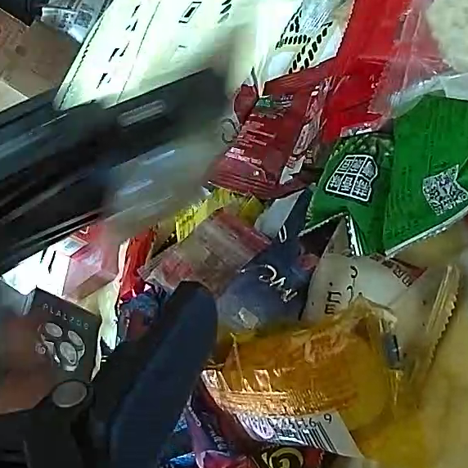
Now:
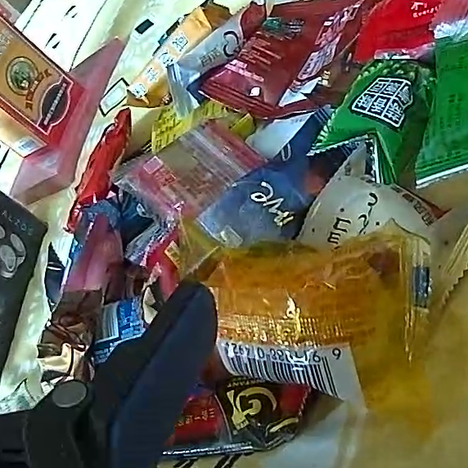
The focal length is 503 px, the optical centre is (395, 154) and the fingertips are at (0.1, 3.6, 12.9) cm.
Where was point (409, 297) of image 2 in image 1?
[385, 362]
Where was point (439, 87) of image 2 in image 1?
[396, 158]
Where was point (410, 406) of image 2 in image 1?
[407, 454]
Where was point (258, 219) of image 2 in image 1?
[267, 299]
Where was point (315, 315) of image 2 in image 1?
[307, 387]
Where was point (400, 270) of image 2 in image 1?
[373, 339]
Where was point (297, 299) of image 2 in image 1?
[291, 374]
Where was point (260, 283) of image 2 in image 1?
[262, 362]
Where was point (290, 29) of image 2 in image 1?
[281, 105]
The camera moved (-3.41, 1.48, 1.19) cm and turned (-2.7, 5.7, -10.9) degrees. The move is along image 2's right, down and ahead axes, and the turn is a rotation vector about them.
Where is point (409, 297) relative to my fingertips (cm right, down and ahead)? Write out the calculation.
In image 1: (385, 362)
Lens distortion: large, but it mostly cancels out here
With the camera's turn undone = (385, 362) rotated by (2.7, -5.7, 10.9) degrees = (299, 327)
Disparity in x = 299 - 409 = -110 px
Pixels from centre = 299 - 395 = -96 px
Depth = (focal length * move right - pixels from centre * move ahead) / disparity = (503 * (-3.41) - (-96) * 1.19) / (-110) = (-1715.23 - (-114.24)) / (-110) = -1600.99 / (-110) = 14.6 cm
Right of the camera = (x - centre x) * depth / focal length = (409 - 395) * 14.6 / 503 = 0.4 cm
Down from the camera = (y - centre y) * depth / focal length = (297 - 154) * 14.6 / 503 = 4.2 cm
Offset = (right, down, depth) - fingertips = (0.4, 4.2, 14.6) - (0.1, 3.6, 12.9) = (0.3, 0.6, 1.7) cm
Between the fingers? maybe
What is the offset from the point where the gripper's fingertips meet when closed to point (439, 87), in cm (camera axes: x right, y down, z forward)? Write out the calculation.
In image 1: (396, 158)
Lens distortion: small
With the camera's turn undone = (396, 158) rotated by (2.7, -5.7, 10.9) degrees = (348, 130)
Disparity in x = 348 - 439 = -91 px
Pixels from centre = 348 - 395 = -47 px
Depth = (focal length * move right - pixels from centre * move ahead) / disparity = (503 * (-3.41) - (-47) * 1.19) / (-91) = (-1715.23 - (-55.93)) / (-91) = -1659.3 / (-91) = 18.2 cm
Right of the camera = (x - centre x) * depth / focal length = (439 - 395) * 18.2 / 503 = 1.6 cm
Down from the camera = (y - centre y) * depth / focal length = (87 - 154) * 18.2 / 503 = -2.4 cm
Offset = (right, down, depth) - fingertips = (1.6, -2.4, 18.2) - (0.1, 3.6, 12.9) = (1.5, -6.0, 5.3) cm
Between the fingers? no
